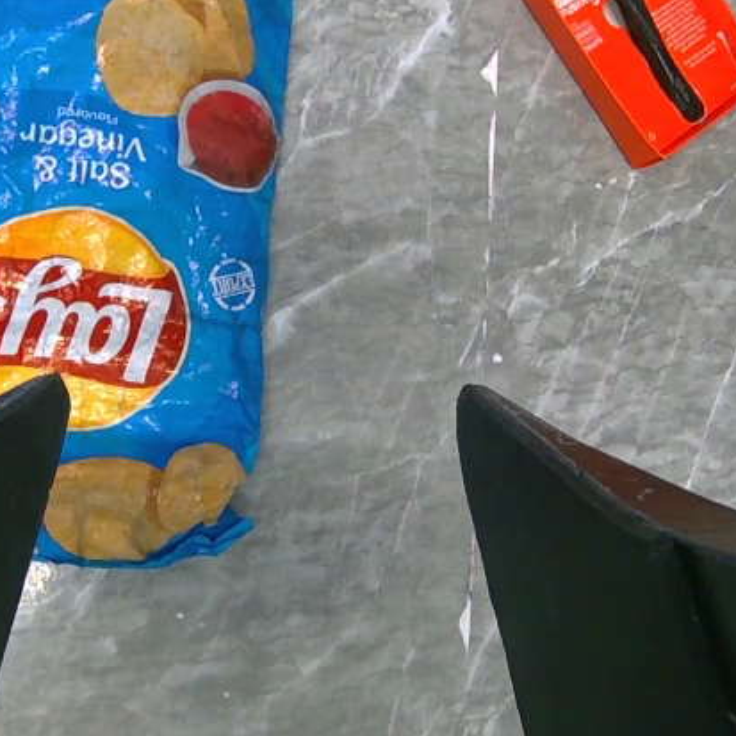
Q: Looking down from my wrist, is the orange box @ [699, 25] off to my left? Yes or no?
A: no
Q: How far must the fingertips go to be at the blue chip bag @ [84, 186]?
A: 18.6 cm
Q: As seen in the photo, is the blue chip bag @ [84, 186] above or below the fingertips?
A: above
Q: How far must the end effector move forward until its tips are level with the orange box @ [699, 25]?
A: 31.8 cm
